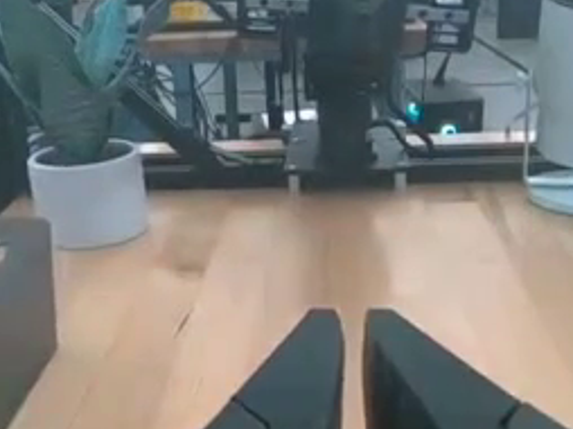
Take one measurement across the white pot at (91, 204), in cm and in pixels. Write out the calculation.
Actual size ≈ 9.0 cm
Edge pixels: (35, 203), (142, 189)
Apparent size = sqrt((142 - 35)^2 + (203 - 189)^2) = 108 px
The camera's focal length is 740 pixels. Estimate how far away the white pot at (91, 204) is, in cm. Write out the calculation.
Distance from the camera = focal length * actual size / apparent size = 740 * 9.0 / 108 = 61.7 cm
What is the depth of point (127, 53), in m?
0.63
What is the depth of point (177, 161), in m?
0.78
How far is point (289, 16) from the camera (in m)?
0.59
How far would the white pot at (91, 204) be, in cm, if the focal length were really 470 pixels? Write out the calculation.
Distance from the camera = focal length * actual size / apparent size = 470 * 9.0 / 108 = 39.2 cm
